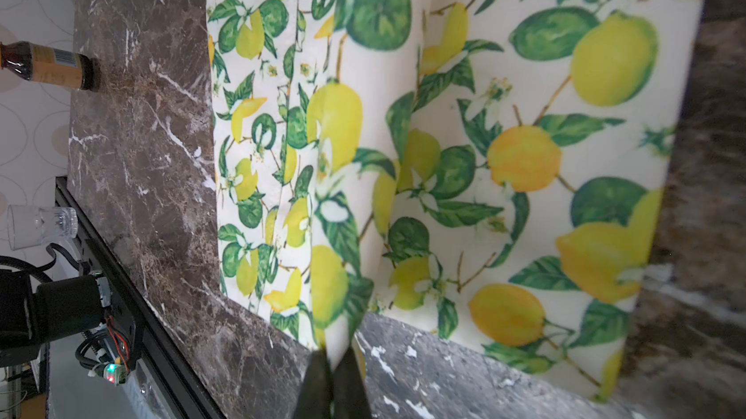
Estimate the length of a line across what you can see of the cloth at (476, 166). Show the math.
True span ≈ 22.3 cm
Edges: (217, 166), (666, 166)
Apparent span = 666 - 217 = 449 px
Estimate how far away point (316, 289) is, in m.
0.090
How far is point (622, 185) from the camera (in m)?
0.090
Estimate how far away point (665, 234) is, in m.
0.092
